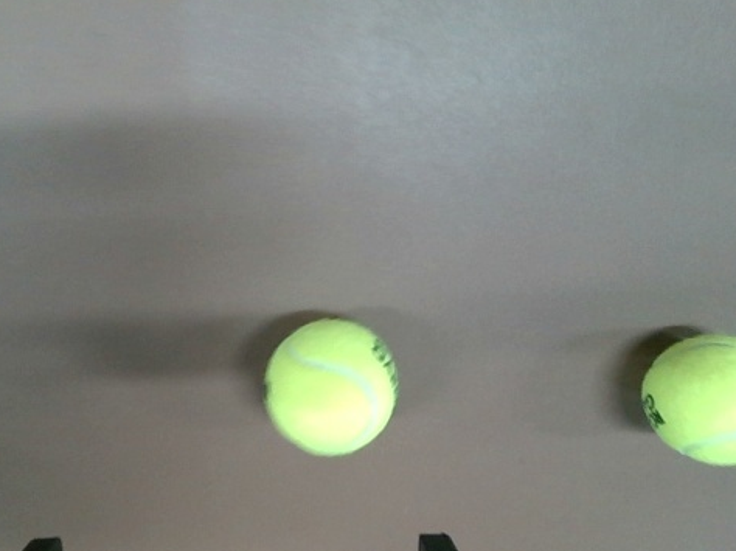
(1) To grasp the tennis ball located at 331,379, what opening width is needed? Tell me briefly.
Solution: About 63 millimeters.
